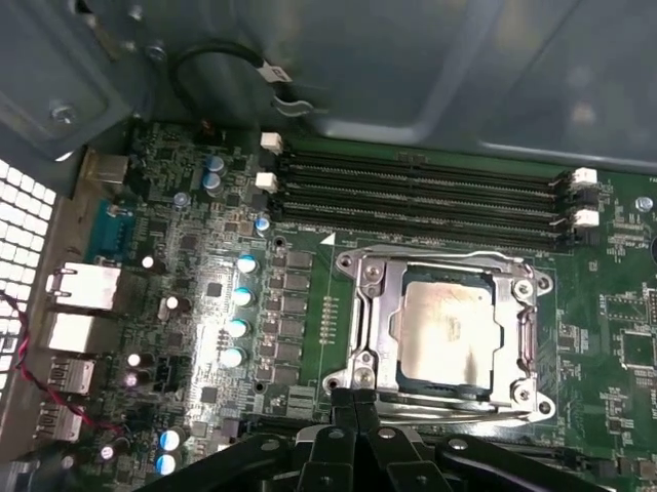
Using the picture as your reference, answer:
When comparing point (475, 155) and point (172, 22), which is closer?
point (172, 22)

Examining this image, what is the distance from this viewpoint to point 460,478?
104 millimetres

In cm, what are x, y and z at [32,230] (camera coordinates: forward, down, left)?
(14.6, -0.7, 10.7)

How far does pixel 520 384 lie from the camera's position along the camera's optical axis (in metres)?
0.175

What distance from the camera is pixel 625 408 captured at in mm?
180

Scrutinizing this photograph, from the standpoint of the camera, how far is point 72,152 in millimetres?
155

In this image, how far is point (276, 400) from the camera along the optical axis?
0.177 meters

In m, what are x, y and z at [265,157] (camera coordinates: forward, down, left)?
(0.183, -0.042, 0.027)

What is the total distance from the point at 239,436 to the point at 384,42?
0.520ft

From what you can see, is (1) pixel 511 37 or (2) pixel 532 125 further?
(2) pixel 532 125

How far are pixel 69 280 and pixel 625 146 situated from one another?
0.250m

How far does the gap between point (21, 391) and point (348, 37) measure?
0.573ft

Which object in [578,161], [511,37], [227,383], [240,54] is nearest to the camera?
[511,37]

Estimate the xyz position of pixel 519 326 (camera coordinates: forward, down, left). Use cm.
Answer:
(18.1, 3.4, -8.7)

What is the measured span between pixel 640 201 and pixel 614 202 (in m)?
0.012

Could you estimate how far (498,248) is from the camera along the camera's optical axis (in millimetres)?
194

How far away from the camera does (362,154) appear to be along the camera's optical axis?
0.203 meters

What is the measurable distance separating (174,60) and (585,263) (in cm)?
20.4

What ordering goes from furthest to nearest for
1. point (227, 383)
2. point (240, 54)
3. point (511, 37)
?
point (227, 383), point (240, 54), point (511, 37)

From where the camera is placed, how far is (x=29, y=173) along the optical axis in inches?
5.59

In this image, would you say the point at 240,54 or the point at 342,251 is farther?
the point at 342,251

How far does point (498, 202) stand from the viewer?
198 mm
